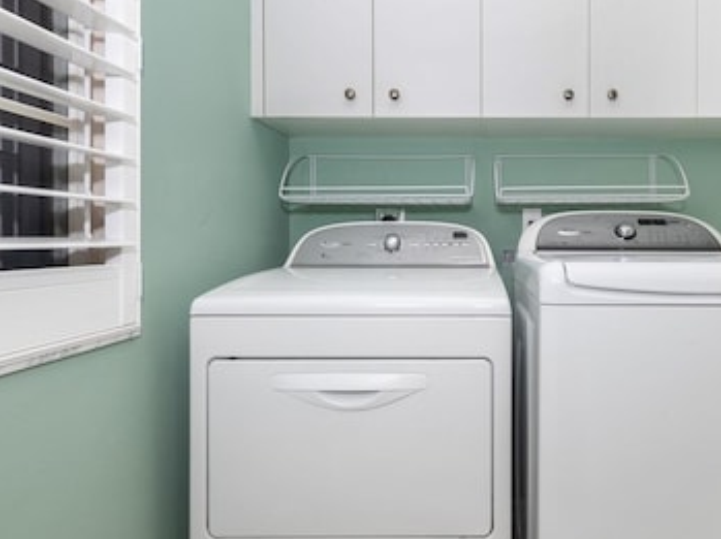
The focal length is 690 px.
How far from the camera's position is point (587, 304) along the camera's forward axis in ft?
4.28

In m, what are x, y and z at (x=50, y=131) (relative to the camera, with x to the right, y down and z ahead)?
(-0.55, -0.25, 1.38)

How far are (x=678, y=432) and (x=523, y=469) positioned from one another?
0.55m

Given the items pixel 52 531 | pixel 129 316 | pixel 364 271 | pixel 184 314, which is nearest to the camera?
pixel 52 531

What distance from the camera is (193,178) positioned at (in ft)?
5.62

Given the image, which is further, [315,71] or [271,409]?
[315,71]

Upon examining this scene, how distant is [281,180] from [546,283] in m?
1.32

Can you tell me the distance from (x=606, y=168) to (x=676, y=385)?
4.00ft

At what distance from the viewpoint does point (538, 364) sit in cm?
136

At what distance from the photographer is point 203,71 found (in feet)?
5.80

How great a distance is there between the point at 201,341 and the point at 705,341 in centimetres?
101

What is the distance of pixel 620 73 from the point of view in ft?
6.46

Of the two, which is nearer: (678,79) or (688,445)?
(688,445)

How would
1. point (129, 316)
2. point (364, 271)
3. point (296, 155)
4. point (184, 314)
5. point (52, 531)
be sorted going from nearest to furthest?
point (52, 531) → point (129, 316) → point (184, 314) → point (364, 271) → point (296, 155)

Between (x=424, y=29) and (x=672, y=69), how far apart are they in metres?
0.74

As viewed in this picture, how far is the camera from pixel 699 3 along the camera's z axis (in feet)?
6.32

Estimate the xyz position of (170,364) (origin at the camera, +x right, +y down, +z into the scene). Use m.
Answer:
(-0.40, 0.21, 1.59)

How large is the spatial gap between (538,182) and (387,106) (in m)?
0.63

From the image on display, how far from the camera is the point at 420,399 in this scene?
1.38 meters

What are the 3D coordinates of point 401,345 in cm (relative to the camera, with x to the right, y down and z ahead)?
(9, 15, 139)

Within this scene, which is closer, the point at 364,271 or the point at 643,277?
the point at 643,277

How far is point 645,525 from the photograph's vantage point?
1.28 metres

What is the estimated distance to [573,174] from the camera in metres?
2.34
